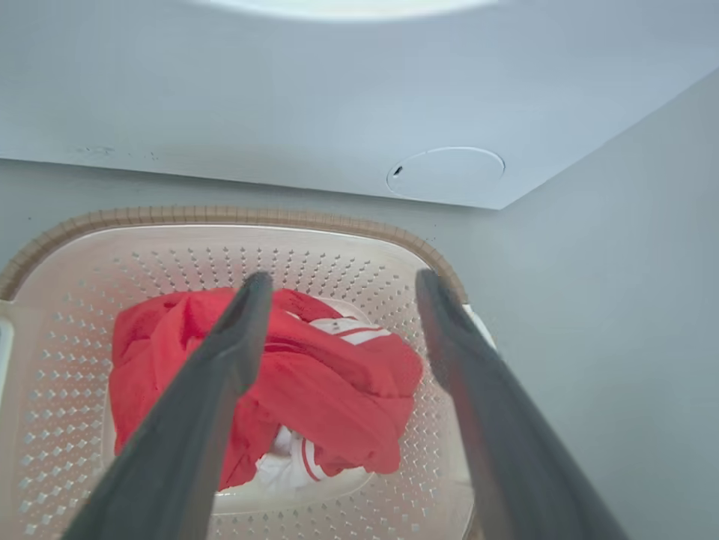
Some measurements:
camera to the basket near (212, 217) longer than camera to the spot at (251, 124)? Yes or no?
No

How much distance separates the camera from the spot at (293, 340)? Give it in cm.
26.2 centimetres

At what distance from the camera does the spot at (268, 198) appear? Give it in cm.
40.5 centimetres

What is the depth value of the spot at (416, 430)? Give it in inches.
12.6 inches

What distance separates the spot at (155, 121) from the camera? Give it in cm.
29.1 centimetres

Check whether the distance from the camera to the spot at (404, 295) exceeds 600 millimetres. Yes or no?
No

